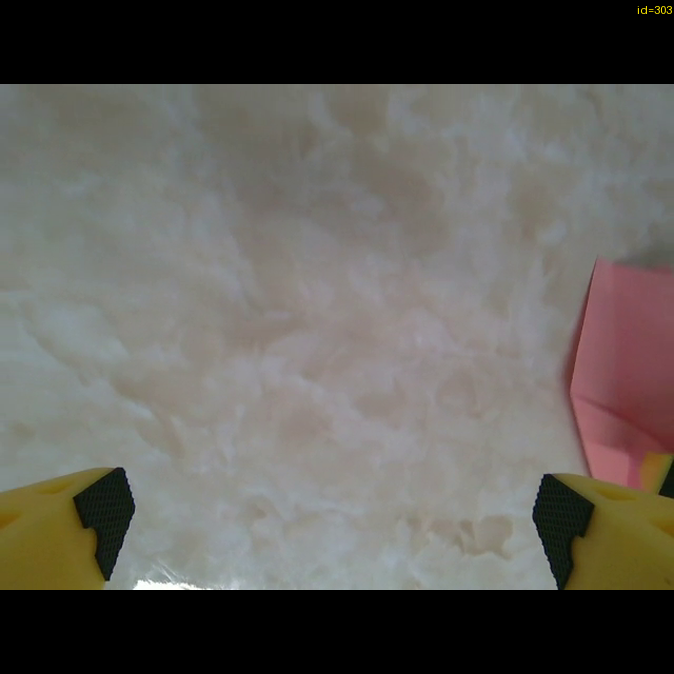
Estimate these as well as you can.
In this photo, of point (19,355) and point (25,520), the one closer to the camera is point (25,520).
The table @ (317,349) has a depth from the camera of 23.7cm.
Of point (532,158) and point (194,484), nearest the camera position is point (194,484).
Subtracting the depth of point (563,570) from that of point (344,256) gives 15.8cm.
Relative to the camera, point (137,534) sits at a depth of 21.0cm.
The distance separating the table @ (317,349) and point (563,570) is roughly 16.8cm.
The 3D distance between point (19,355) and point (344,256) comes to 17.5cm.
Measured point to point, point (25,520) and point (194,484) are 15.8cm apart.
